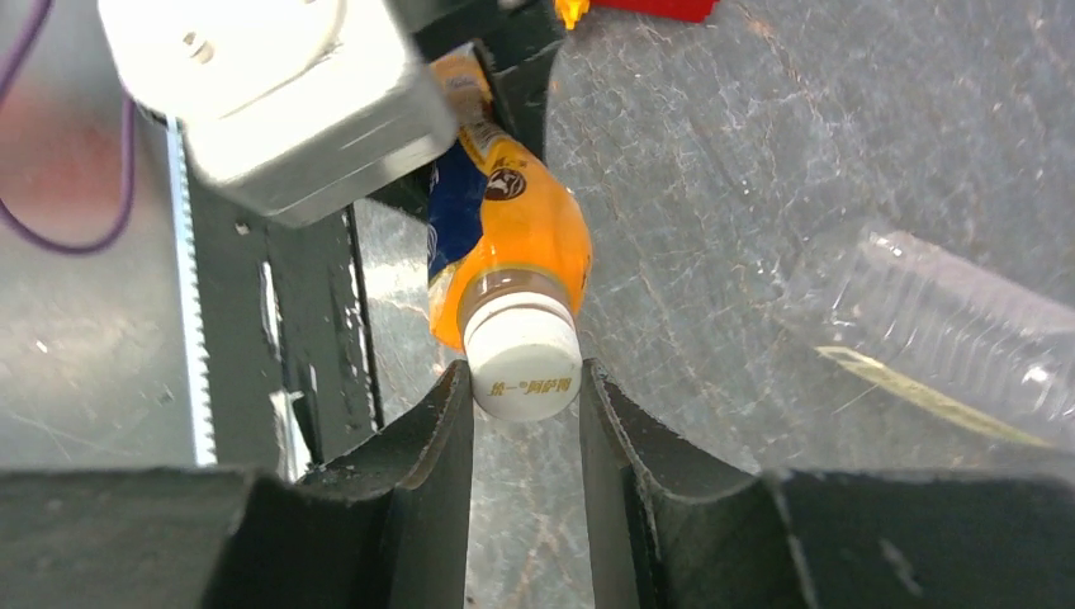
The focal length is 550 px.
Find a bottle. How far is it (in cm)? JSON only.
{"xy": [508, 235], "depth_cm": 16.4}
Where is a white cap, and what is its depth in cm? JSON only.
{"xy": [520, 339], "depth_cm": 13.2}
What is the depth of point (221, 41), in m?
0.082
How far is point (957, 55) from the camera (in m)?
0.421
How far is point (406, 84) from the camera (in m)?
0.083
